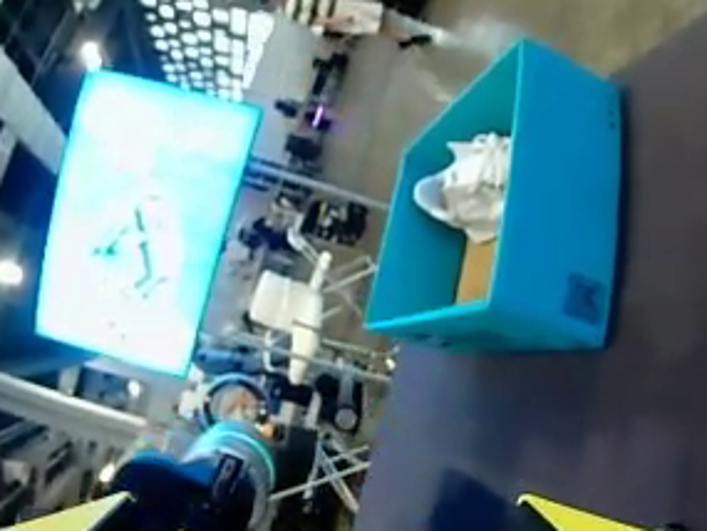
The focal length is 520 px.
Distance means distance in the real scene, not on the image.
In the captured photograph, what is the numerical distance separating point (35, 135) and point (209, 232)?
5248 millimetres

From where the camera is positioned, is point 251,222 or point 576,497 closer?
point 576,497

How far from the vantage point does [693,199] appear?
0.394 m

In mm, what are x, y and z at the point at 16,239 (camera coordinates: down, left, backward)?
(-414, 4148, -5504)

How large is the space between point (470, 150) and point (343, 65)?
20.681ft

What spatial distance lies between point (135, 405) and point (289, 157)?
3.437 metres

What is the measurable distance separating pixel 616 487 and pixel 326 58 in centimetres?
675.3

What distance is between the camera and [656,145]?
0.458m

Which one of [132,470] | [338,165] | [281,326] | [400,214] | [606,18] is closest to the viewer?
[132,470]

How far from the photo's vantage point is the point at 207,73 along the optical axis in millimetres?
6767

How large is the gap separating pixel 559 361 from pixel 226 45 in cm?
712.3

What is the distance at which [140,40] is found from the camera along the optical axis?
6.428 metres

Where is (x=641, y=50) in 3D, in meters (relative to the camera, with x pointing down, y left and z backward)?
(-0.814, -1.063, -1.611)

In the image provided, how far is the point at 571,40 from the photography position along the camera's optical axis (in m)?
2.134

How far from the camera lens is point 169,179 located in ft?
5.484

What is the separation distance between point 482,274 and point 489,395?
0.190 metres

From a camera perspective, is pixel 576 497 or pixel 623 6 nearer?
pixel 576 497

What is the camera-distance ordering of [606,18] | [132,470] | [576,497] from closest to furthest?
[132,470], [576,497], [606,18]

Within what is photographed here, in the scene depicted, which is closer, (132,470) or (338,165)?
(132,470)

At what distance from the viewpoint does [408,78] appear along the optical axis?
15.946 ft

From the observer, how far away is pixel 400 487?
0.804m

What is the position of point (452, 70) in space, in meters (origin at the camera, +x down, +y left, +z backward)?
(-1.477, -0.753, -3.717)

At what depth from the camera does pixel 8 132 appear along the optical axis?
493.7 centimetres
